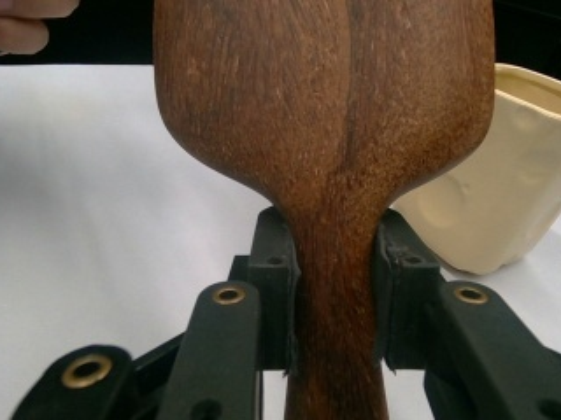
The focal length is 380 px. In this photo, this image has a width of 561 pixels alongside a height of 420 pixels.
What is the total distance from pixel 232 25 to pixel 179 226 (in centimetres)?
17.2

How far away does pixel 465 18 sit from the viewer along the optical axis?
0.080m

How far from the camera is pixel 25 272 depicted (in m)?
0.194

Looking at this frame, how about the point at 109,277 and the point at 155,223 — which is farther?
the point at 155,223

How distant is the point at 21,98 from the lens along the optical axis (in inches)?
13.03

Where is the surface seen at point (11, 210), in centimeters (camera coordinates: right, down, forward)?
(-15.8, 0.1, 22.7)

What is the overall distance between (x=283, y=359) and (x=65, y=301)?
0.152m

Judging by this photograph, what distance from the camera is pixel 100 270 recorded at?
0.202 meters

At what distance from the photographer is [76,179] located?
258mm

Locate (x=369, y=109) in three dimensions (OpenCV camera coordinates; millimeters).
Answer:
(19, -22, 82)

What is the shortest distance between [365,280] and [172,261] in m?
0.154

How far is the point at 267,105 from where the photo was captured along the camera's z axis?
0.084m

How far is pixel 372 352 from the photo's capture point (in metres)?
0.080

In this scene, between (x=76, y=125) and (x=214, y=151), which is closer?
(x=214, y=151)

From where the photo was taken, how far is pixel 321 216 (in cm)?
8.3

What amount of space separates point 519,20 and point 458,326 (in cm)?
160.2

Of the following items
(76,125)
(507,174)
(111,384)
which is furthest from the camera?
(76,125)
